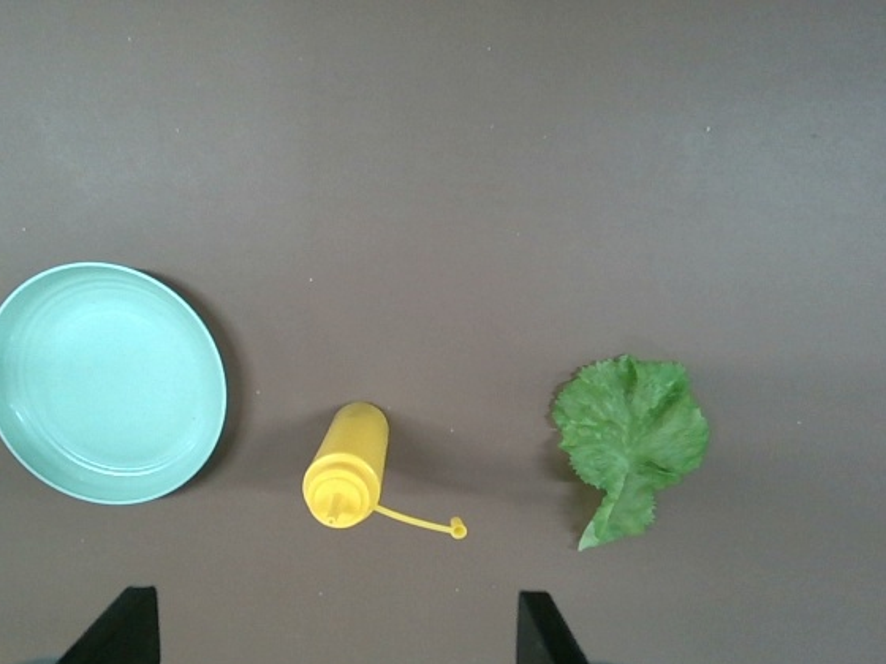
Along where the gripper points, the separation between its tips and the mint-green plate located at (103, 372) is 0.35 m.
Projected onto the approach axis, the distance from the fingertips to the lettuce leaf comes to 0.32 m.
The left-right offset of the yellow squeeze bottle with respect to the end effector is 0.01 m to the left.
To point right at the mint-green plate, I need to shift 0.22 m to the left and 0.03 m up.
